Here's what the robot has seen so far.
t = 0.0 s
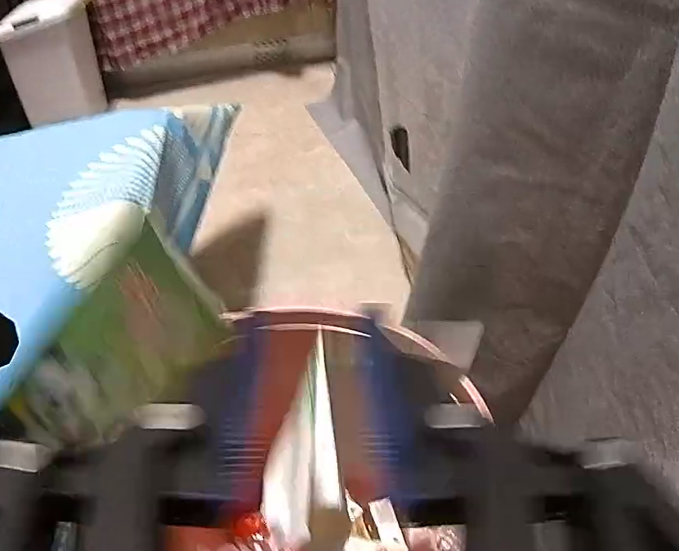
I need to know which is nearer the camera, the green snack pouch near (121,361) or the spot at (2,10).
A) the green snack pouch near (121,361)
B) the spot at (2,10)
A)
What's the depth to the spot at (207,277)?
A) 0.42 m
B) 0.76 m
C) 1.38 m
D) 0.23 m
B)
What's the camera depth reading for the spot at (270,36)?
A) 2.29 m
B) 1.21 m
B)
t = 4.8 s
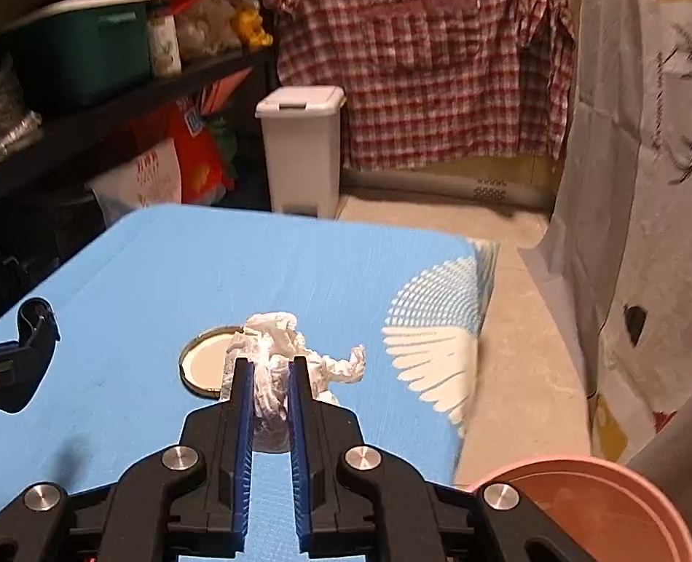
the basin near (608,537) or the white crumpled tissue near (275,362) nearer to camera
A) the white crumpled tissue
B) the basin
A)
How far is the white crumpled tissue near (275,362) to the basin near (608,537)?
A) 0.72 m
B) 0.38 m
B)
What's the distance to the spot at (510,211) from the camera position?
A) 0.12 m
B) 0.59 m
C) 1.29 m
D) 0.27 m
C)
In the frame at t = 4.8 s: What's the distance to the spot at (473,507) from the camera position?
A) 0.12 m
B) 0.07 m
B)
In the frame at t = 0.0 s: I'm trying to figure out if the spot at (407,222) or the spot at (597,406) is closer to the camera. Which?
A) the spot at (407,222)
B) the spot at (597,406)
B)
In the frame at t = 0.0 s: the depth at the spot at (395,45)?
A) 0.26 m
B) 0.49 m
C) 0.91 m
B)
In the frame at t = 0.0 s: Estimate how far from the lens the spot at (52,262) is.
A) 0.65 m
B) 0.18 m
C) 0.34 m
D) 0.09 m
C)
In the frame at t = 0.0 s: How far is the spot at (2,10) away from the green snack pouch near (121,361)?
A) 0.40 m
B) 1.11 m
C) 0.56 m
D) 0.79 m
B)
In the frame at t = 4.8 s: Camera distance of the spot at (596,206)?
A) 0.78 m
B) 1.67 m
A)
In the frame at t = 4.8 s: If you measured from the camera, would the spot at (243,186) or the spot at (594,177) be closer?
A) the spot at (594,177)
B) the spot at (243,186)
A)
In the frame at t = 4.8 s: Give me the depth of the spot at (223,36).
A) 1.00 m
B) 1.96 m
A)
